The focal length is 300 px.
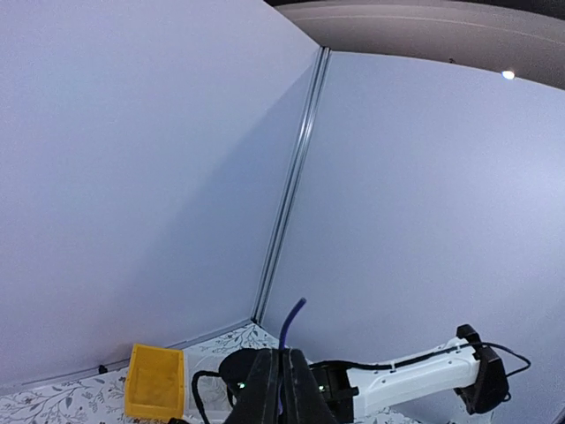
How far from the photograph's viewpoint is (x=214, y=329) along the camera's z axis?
0.885 m

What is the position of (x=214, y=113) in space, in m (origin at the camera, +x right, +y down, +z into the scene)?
(-0.150, -0.215, 0.654)

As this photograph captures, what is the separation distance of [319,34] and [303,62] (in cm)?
274.4

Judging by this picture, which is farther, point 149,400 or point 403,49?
point 403,49

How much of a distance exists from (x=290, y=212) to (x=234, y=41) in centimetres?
54.5

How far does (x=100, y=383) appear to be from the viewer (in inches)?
20.45

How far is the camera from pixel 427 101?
27.54 inches

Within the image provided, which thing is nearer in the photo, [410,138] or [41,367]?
[41,367]

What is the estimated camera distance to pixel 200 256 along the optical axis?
2.485ft

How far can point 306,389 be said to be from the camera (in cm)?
6.8

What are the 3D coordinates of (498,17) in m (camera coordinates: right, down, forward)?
(1.650, -1.439, 1.536)

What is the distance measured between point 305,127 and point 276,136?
0.123 metres

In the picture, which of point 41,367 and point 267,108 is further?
point 267,108

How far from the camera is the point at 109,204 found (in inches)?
20.65

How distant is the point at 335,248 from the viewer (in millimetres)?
865

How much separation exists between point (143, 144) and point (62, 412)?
585mm

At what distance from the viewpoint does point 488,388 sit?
29.3cm

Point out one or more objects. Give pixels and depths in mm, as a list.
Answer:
- yellow bin [155,379]: 598 mm
